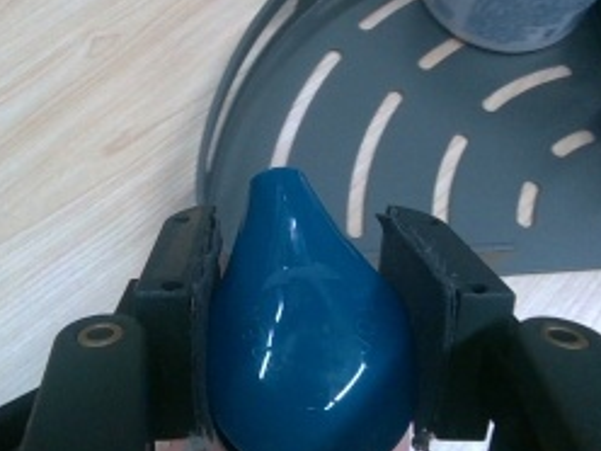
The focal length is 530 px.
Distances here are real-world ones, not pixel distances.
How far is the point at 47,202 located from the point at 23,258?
29 mm

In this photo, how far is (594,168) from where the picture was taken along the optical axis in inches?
10.73

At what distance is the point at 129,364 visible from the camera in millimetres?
64

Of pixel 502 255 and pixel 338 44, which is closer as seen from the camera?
pixel 502 255

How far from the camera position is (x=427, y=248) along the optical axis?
0.092 m

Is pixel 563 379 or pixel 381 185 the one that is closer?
pixel 563 379

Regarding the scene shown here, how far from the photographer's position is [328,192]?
10.07 inches

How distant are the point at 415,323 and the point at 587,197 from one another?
213 millimetres

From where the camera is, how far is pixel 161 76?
27.6 cm

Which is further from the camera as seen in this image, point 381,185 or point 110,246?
point 381,185

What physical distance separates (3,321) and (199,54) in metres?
0.168

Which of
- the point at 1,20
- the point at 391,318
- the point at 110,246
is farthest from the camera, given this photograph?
the point at 1,20

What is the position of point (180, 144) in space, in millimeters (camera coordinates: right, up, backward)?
(-61, 41, -262)

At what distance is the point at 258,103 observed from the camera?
0.891 feet

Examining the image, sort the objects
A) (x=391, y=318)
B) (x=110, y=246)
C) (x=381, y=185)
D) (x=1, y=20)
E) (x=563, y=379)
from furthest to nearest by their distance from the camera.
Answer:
1. (x=1, y=20)
2. (x=381, y=185)
3. (x=110, y=246)
4. (x=391, y=318)
5. (x=563, y=379)

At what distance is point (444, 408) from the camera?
83mm

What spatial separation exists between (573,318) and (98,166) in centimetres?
23.2

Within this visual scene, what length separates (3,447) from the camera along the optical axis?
2.51 inches

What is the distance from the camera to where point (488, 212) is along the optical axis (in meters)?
0.258

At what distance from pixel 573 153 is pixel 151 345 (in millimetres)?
259

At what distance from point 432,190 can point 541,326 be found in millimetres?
190

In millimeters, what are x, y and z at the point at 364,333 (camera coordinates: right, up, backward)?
(10, -18, -88)

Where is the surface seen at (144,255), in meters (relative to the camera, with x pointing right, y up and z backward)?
(-0.072, -0.014, -0.238)
